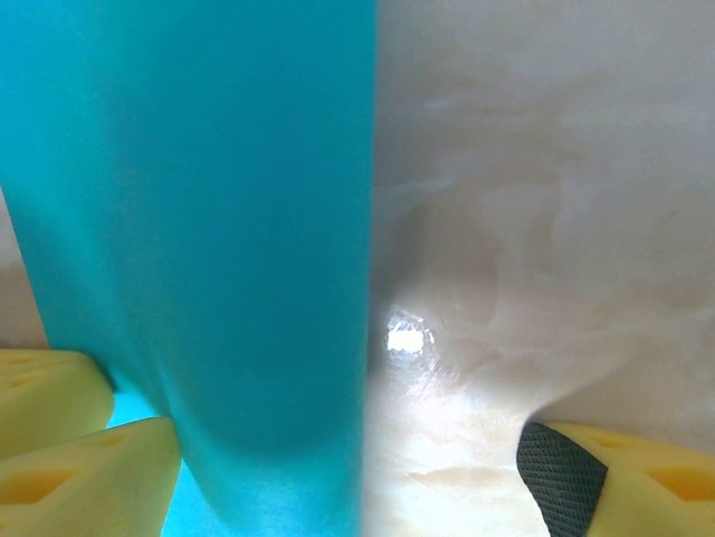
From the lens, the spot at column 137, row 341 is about 10.1 cm away.
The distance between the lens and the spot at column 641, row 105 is 6.3 cm.
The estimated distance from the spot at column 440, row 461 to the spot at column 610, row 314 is 4.8 cm.
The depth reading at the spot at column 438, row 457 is 9.8 cm.
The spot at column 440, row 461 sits 9.8 cm from the camera.
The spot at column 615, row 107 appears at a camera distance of 6.4 cm.
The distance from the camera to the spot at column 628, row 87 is 6.3 cm.
